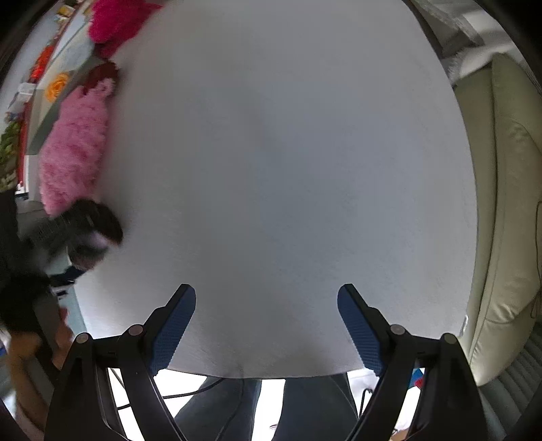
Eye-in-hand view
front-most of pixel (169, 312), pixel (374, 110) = Pixel (169, 312)
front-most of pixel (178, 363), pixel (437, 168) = Pixel (437, 168)
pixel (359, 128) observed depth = 5.9 inches
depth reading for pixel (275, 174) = 6.6 inches
